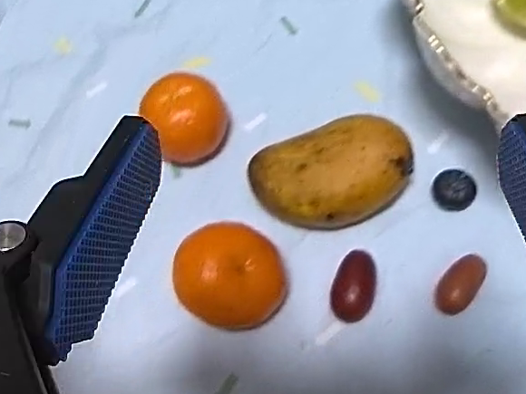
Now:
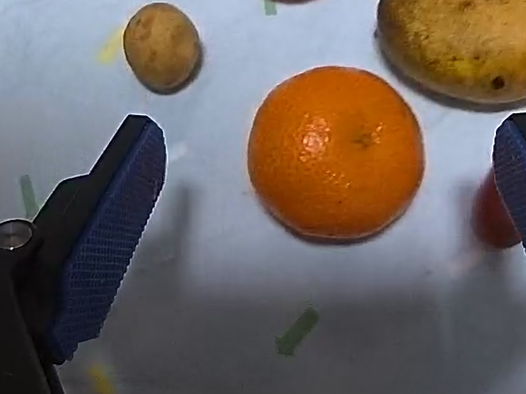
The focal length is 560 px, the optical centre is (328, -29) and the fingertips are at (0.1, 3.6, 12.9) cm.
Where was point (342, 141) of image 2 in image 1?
[226, 271]
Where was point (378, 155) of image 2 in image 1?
[251, 277]
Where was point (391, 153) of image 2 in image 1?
[260, 274]
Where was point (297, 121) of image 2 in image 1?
[196, 262]
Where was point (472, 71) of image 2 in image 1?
[312, 211]
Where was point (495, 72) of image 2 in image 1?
[327, 210]
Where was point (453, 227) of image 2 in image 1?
[318, 311]
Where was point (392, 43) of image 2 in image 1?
[258, 195]
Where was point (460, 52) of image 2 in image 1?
[301, 200]
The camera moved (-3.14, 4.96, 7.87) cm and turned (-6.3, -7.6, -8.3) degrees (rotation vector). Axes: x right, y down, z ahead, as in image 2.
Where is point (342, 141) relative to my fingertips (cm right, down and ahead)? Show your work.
Same point in image 1: (226, 271)
Lens distortion: too large to triangulate
Estimated depth ≈ 13.0 cm
Right of the camera ≈ 0.3 cm
Down from the camera ≈ 4.1 cm
Offset = (right, down, depth) − fingertips = (0.3, 4.1, 13.0) − (0.1, 3.6, 12.9) = (0.2, 0.5, 0.1) cm
Between the fingers? yes
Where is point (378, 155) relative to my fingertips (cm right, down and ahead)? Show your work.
Same point in image 1: (251, 277)
Lens distortion: too large to triangulate
Estimated depth ≈ 13.1 cm
Right of the camera ≈ 1.2 cm
Down from the camera ≈ 4.5 cm
Offset = (right, down, depth) − fingertips = (1.2, 4.5, 13.1) − (0.1, 3.6, 12.9) = (1.1, 0.9, 0.2) cm
Between the fingers? yes
